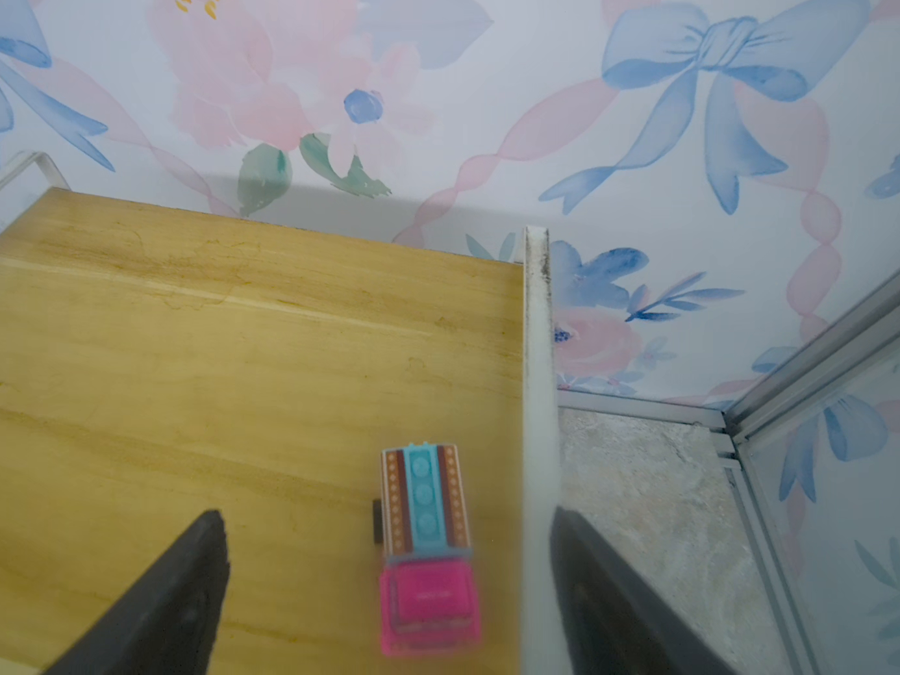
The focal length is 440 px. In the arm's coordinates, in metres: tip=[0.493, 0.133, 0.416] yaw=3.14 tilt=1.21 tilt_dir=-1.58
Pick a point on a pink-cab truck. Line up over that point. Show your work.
Pink-cab truck: pixel (428, 595)
Spot straight below the gripper: (380, 574)
Gap right in the image ~ 0.013 m
Gap up in the image ~ -0.005 m
Image right, in the arm's axes = (cos(yaw), sin(yaw)) = (cos(3.14), sin(3.14)) = (-1.000, 0.002)
Image up, in the arm's axes = (-sin(yaw), cos(yaw)) = (-0.002, -1.000)
Move = gap right * image right + gap up * image up = 0.013 * (-1.000, 0.002) + (-0.005) * (-0.002, -1.000) = (-0.013, 0.005) m
Target = tip + move = (0.493, 0.133) + (-0.013, 0.005) = (0.480, 0.138) m
Distance to move = sqrt((-0.013)**2 + 0.005**2) = 0.014 m
Lined up before moving (within 0.02 m)? 0.014 < 0.02, so yes
